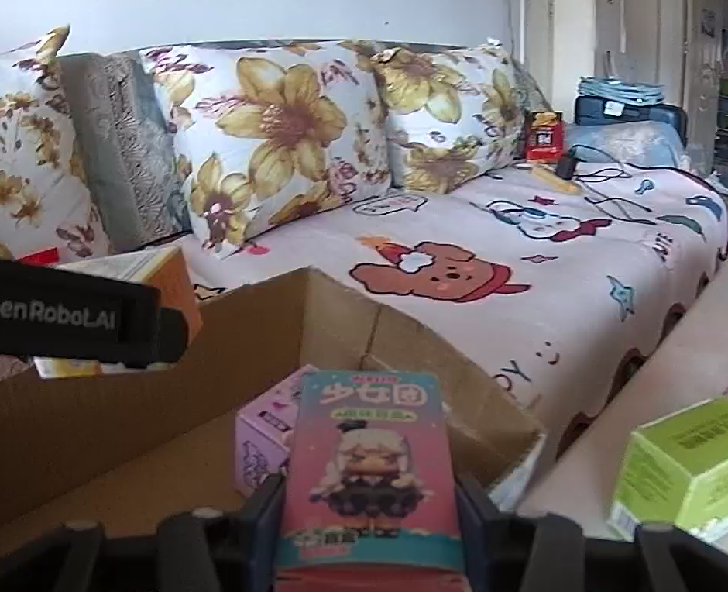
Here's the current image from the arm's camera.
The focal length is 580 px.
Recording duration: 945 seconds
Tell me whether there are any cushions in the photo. Yes, there are cushions lined up along the back.
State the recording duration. 945 seconds
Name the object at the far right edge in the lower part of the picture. It is a green box.
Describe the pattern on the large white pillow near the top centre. It has a print of large yellow-gold flowers.
camera to the green box at (691, 466) distance pls
Tell me briefly. 9.0 in or so.
